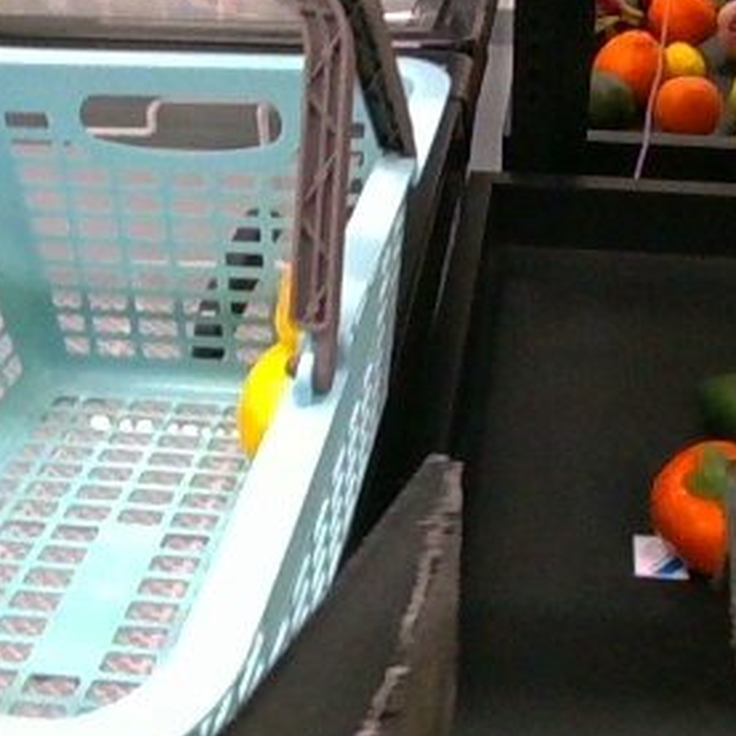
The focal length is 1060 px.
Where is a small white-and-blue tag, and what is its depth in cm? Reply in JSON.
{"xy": [654, 559], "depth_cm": 70.3}
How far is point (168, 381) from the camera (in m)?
0.60
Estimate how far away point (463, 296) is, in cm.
82.9
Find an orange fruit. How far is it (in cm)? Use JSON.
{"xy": [689, 107], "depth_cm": 121.7}
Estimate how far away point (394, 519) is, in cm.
8.7
